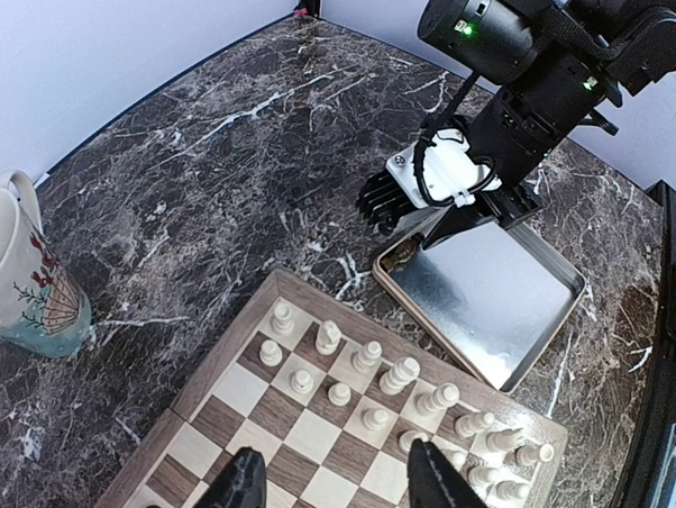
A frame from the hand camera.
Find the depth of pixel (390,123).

46.0 cm.

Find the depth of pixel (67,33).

31.9 cm.

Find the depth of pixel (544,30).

17.3 cm.

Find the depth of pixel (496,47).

18.2 cm.

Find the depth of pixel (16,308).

19.2 cm.

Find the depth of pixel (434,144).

22.9 cm.

